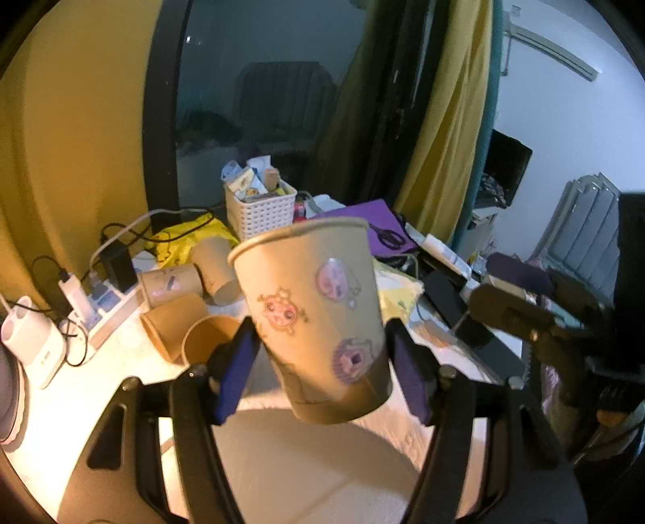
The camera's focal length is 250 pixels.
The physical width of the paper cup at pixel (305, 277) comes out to 5.1 cm.
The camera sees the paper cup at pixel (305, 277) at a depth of 8.8 cm.
